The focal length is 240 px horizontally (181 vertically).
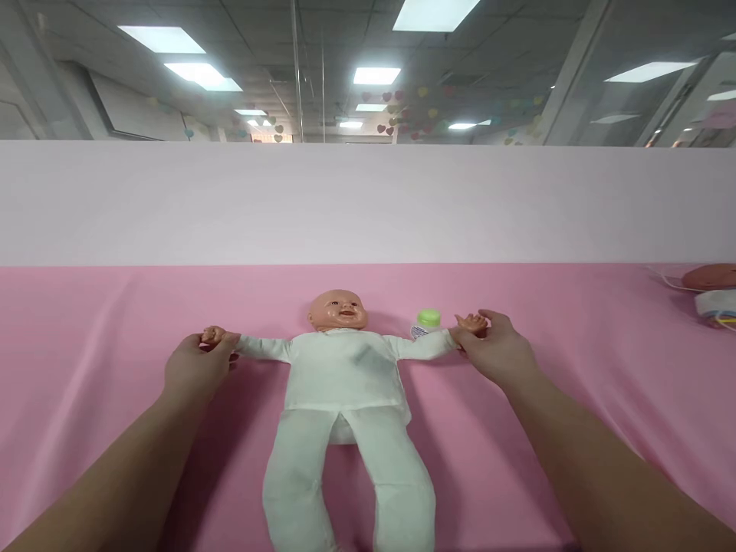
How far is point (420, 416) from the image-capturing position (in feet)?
1.20

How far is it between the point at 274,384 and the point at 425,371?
0.26 m

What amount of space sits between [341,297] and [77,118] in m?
2.64

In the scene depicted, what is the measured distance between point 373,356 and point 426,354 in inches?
3.90

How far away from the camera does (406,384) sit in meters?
0.42

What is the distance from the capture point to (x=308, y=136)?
7076mm

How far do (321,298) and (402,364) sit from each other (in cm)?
22.0

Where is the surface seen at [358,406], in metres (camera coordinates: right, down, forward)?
(-0.014, 0.215, 0.304)

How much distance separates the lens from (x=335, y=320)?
42.8 centimetres

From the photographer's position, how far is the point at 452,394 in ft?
1.31

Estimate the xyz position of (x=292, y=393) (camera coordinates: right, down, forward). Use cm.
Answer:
(-10.7, 21.8, 32.8)

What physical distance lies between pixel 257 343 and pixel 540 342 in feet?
1.77

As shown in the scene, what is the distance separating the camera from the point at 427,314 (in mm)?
473

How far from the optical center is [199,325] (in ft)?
1.68

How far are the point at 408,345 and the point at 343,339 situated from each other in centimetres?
11.1

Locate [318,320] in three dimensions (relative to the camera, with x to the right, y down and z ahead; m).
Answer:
(-0.095, 0.111, 0.445)

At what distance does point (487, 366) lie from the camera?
0.34 m

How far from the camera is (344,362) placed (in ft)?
1.20
